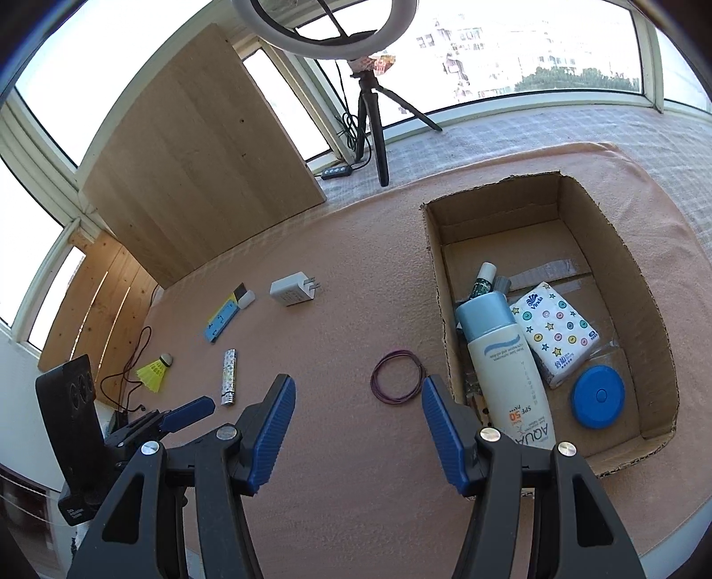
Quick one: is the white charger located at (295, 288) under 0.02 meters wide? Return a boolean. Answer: false
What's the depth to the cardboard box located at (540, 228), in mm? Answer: 245 millimeters
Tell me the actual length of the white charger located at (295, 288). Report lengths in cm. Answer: 6 centimeters
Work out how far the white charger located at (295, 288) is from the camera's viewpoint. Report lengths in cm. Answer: 33 centimeters
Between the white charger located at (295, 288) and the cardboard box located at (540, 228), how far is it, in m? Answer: 0.30 meters
